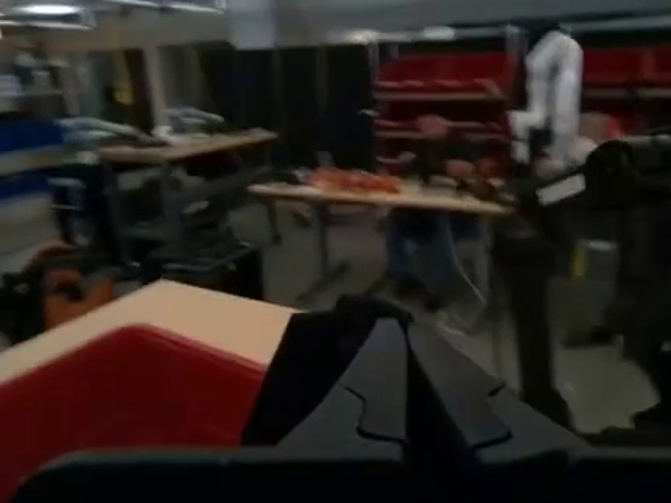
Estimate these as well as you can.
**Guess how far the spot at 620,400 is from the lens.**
2.386 m

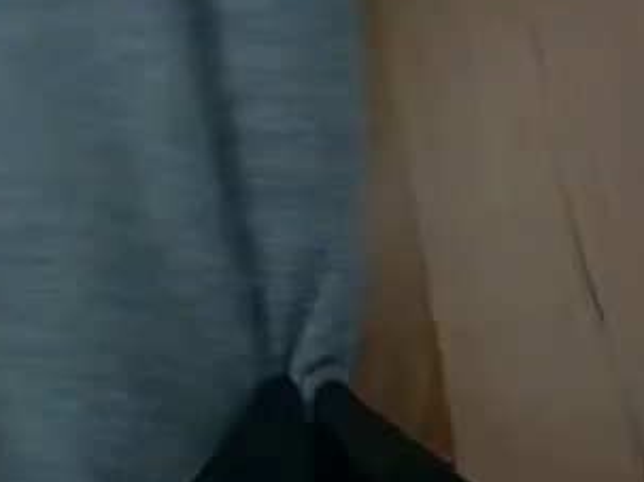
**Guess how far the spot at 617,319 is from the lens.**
0.112 m

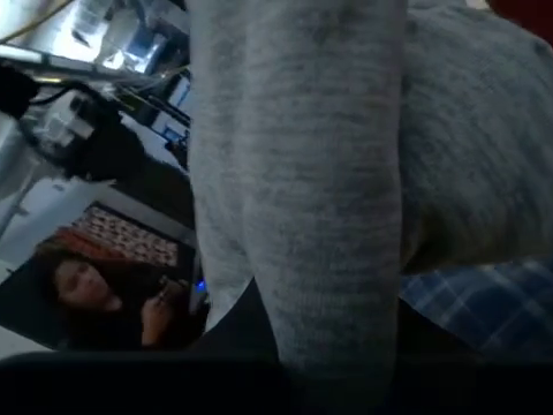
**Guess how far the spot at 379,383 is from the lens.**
0.064 m

